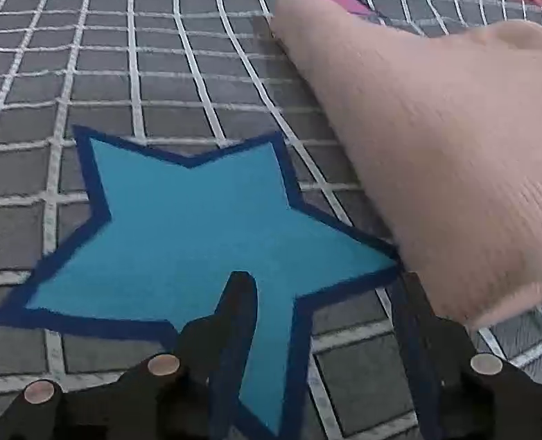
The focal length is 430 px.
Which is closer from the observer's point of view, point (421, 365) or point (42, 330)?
point (421, 365)

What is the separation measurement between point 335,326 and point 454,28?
41.2cm

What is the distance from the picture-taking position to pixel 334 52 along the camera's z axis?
8.99 inches

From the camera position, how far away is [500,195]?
140mm

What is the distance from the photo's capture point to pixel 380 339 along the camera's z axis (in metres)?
0.155

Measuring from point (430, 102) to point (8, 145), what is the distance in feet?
0.662

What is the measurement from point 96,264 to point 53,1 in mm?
289

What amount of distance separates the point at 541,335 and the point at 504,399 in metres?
0.140

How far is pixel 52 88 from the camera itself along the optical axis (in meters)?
0.218

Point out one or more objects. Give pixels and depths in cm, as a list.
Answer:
- blue star [198,235]: 16.8 cm

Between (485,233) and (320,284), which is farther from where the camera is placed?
(320,284)

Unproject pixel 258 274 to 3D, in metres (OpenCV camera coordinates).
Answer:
(-0.005, 0.021, 0.163)

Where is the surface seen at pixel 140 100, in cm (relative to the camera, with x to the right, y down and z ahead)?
(-7.6, -6.6, 22.9)

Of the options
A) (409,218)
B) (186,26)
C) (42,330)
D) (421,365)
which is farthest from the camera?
(186,26)

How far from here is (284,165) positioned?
0.694 feet

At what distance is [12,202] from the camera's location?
156mm

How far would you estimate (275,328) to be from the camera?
0.492 feet

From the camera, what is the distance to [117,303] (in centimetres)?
14.2
